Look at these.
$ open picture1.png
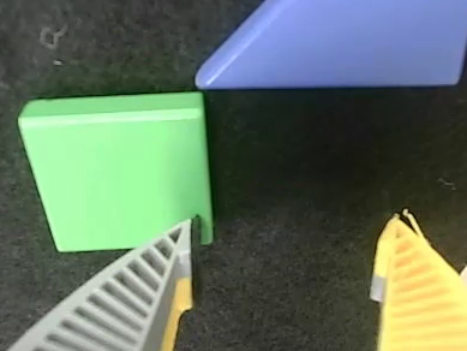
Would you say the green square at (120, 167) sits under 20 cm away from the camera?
yes
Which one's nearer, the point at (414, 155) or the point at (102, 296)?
the point at (102, 296)
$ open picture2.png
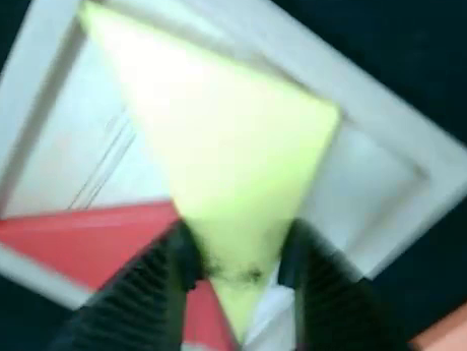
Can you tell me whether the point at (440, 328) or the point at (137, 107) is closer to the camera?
the point at (137, 107)
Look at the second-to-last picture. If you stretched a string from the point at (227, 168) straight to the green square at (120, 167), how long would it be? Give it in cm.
2.4 cm
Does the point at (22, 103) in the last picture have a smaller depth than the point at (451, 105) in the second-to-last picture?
no
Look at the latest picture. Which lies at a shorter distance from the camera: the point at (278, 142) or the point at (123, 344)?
the point at (123, 344)
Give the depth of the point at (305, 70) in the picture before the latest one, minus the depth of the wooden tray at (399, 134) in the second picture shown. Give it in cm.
-3.2 cm
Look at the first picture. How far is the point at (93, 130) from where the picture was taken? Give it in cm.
10.4 cm
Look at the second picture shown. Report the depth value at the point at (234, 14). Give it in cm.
11.8 cm
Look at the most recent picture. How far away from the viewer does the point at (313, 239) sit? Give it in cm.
12.0 cm
